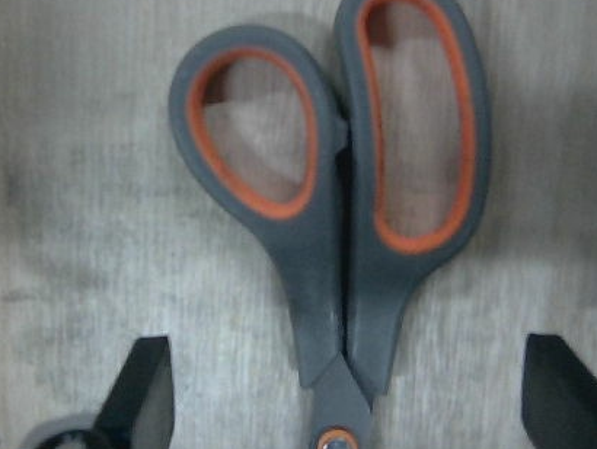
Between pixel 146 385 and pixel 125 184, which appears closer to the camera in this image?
pixel 146 385

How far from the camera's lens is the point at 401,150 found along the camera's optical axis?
6.66 inches

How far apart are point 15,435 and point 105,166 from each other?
0.248 ft

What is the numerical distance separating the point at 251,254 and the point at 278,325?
20 millimetres

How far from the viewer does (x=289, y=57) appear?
159 mm

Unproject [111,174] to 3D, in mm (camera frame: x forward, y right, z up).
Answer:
(170, -47, 13)

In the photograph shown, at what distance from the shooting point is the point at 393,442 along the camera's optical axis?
7.19 inches

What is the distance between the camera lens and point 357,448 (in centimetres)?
17.8

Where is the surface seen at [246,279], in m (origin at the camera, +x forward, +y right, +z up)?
(0.175, -0.013, -0.014)

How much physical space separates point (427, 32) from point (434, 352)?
0.081 meters

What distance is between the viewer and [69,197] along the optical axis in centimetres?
17.1

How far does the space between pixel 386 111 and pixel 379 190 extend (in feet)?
0.064

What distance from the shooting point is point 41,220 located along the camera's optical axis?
6.77 inches

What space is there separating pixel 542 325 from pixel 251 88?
97 mm

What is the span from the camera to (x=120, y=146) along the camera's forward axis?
0.554ft

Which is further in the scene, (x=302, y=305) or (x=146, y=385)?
(x=302, y=305)

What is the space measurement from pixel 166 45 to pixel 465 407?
12.0 centimetres

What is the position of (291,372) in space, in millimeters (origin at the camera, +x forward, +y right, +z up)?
(180, -2, -38)

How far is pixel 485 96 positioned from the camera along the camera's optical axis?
164 mm

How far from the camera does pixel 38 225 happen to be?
172mm

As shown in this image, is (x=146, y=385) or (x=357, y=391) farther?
(x=357, y=391)
